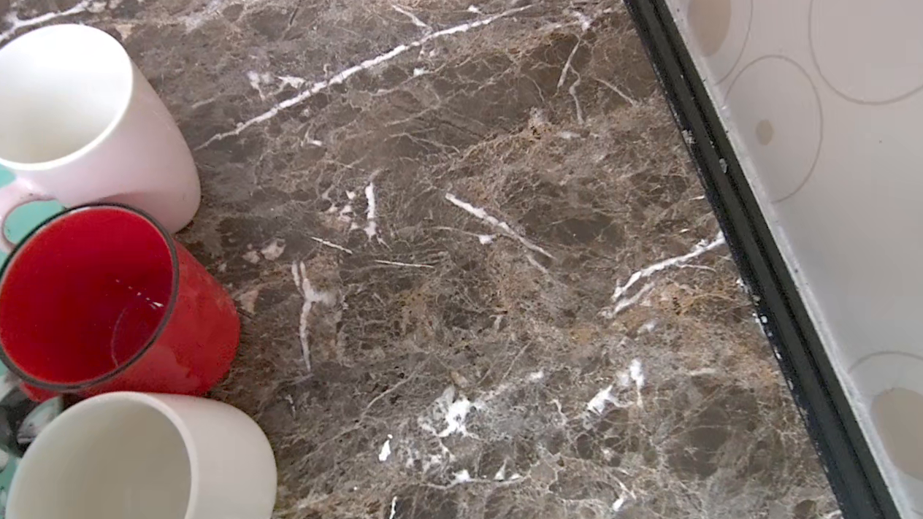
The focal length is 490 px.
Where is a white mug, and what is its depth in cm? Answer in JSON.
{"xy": [73, 123], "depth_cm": 28.2}
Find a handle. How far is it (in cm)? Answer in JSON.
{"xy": [9, 196], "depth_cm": 24.4}
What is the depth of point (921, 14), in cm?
26.5
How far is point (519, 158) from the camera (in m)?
0.353
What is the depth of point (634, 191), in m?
0.345
